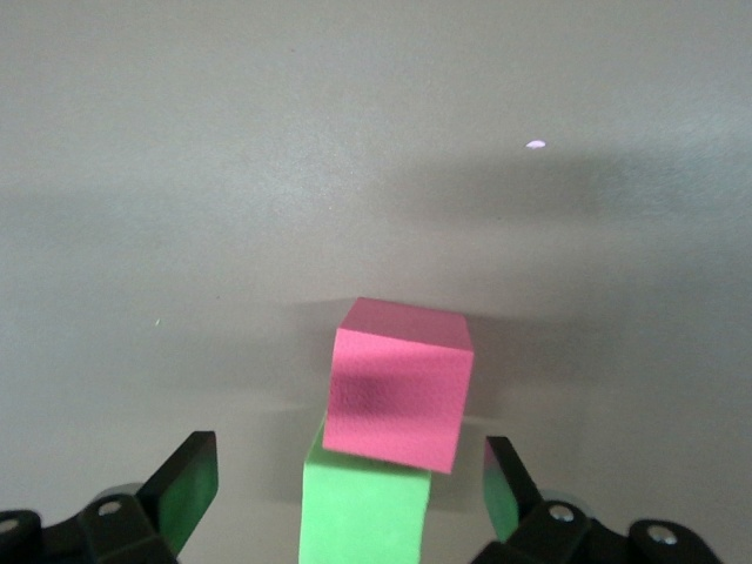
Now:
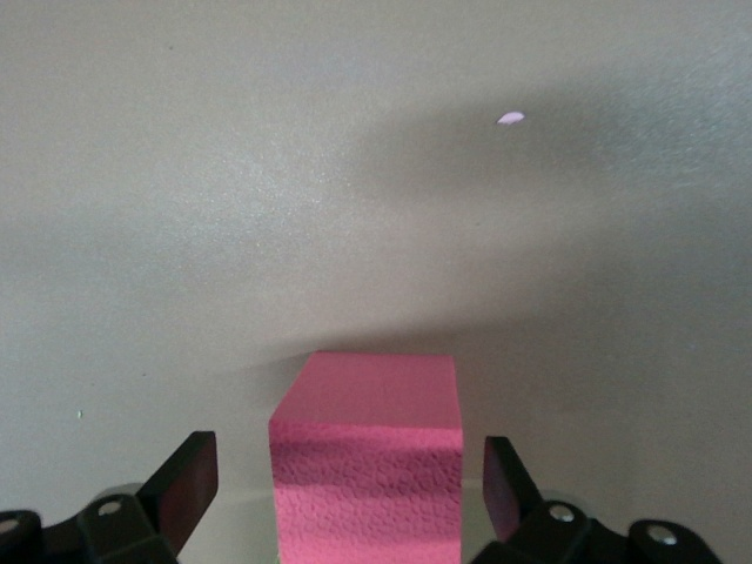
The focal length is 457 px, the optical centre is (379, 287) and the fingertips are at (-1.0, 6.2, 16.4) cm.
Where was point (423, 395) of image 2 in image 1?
[443, 330]
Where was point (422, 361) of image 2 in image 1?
[441, 314]
